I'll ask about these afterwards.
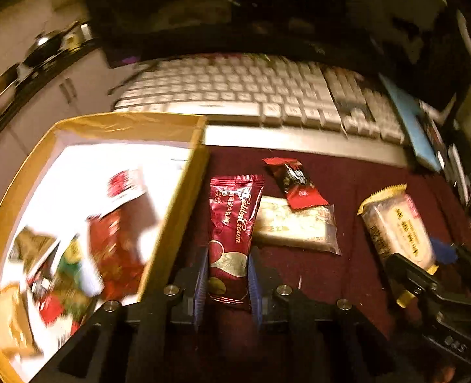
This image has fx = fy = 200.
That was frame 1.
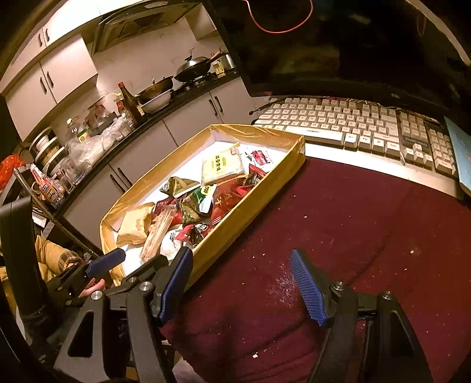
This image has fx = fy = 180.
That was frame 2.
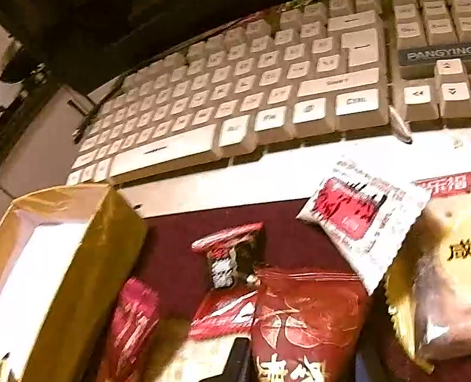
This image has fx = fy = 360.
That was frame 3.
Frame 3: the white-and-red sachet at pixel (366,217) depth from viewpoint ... 125 mm
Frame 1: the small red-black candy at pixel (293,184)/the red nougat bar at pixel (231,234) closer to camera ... the red nougat bar
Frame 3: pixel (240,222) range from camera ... 193 mm
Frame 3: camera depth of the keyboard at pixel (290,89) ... 202 mm
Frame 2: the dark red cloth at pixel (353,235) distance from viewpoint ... 162 mm
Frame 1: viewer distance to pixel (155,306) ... 64 mm
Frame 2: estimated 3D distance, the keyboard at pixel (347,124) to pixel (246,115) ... 1215 mm
